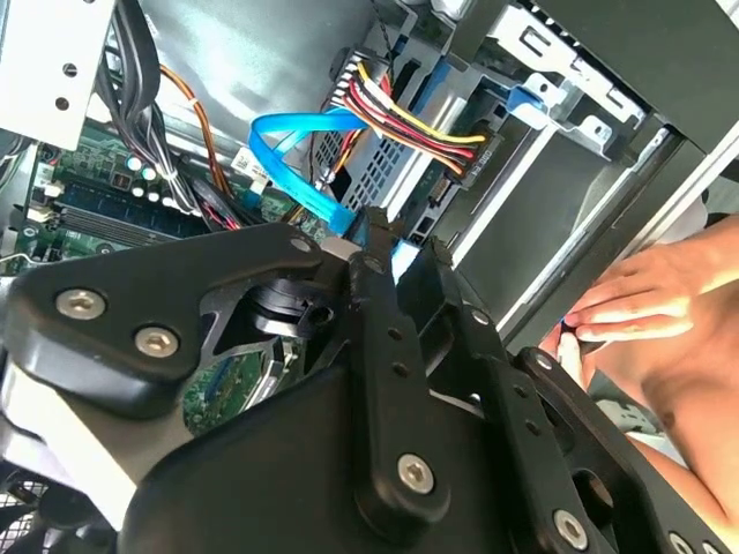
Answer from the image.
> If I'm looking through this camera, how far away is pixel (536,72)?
167 millimetres
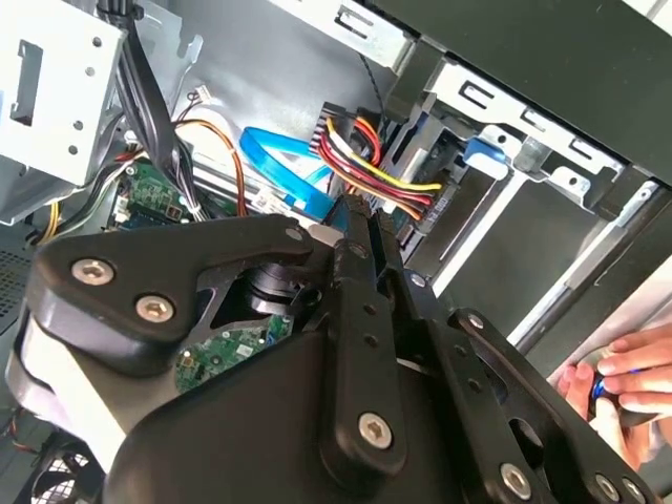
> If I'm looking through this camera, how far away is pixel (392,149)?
218 millimetres
